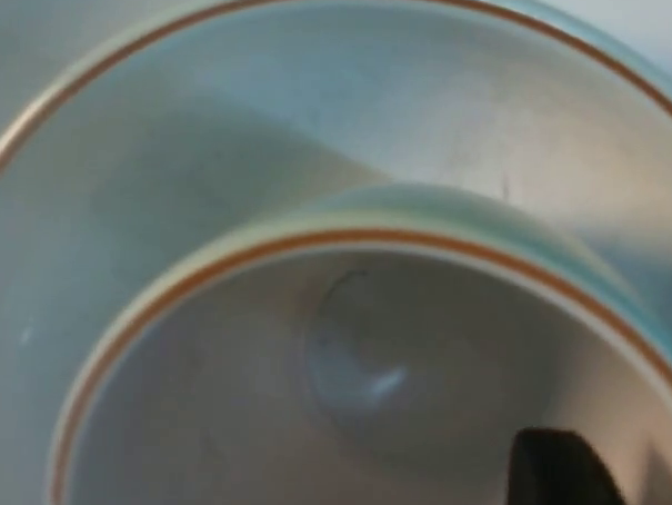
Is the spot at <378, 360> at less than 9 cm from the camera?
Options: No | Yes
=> No
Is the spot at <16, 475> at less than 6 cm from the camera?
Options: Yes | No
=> No
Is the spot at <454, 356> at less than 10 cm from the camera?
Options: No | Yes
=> No
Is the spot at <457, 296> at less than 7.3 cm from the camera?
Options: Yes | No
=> No
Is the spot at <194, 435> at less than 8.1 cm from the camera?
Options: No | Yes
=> No
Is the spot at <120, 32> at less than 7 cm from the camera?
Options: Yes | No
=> No
